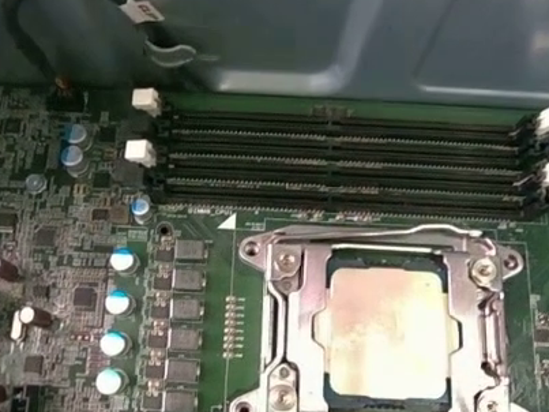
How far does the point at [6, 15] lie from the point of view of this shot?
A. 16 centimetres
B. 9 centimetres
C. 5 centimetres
A.
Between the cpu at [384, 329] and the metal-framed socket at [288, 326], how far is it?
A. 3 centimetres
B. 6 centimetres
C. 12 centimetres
A.
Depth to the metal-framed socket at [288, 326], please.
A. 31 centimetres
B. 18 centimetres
B.
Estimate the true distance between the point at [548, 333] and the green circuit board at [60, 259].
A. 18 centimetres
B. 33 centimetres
A.
